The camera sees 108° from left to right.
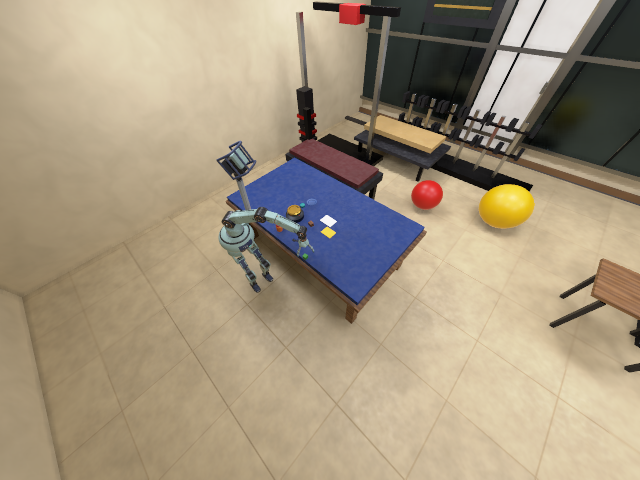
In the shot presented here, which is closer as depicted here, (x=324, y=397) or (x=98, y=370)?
(x=324, y=397)

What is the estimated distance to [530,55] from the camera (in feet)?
11.092

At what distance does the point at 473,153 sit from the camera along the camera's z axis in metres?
4.502

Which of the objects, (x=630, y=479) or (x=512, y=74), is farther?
(x=512, y=74)

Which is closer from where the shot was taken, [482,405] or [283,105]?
[482,405]

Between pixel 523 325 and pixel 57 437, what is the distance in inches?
179.75

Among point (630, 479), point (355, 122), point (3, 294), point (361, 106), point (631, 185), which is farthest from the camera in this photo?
point (361, 106)

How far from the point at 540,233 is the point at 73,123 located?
586.1cm

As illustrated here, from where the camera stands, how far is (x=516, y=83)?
3.649 metres

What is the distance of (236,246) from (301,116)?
2650 mm

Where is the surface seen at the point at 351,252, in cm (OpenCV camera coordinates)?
(30.2, 12.0, 221.6)

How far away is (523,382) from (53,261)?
5.462 m

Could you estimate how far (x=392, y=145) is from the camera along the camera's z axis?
409.4cm

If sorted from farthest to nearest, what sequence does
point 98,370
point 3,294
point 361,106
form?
point 361,106 > point 3,294 > point 98,370

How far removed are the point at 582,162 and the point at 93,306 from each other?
7.216 metres

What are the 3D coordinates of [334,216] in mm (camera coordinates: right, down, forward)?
(158, -257, 2527)

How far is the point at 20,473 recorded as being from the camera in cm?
167.6

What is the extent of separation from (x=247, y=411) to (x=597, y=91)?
580.0cm

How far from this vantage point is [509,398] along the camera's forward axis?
2.073m

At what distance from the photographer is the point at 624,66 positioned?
9.476 ft

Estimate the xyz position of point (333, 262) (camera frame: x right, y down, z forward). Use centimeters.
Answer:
(12.6, 21.0, 215.4)

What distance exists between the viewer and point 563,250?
119.18 inches

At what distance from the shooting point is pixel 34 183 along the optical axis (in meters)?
2.490
